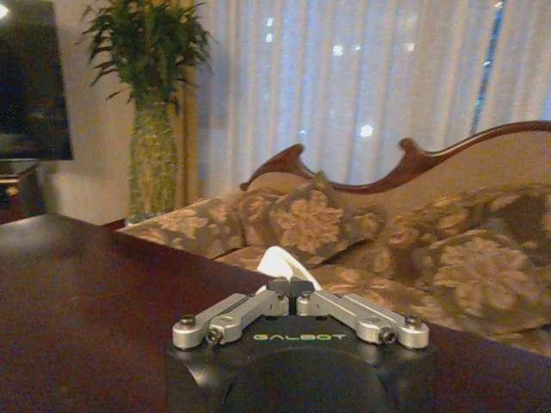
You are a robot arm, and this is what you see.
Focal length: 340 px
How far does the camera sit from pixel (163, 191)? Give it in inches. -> 89.2 in.
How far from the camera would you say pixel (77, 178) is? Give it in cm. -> 261.3 cm.
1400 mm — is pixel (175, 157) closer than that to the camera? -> Nope.
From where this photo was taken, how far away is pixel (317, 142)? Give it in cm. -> 248.6 cm.
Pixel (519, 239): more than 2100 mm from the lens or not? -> Nope.
